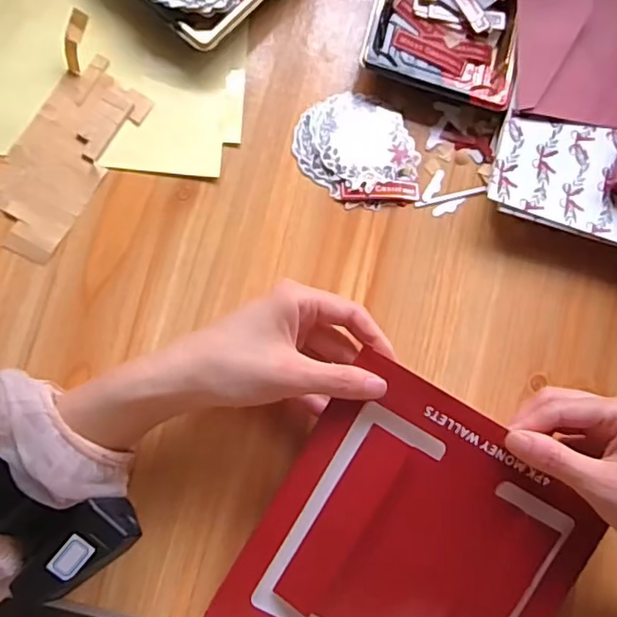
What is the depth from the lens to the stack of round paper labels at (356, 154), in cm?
41.8
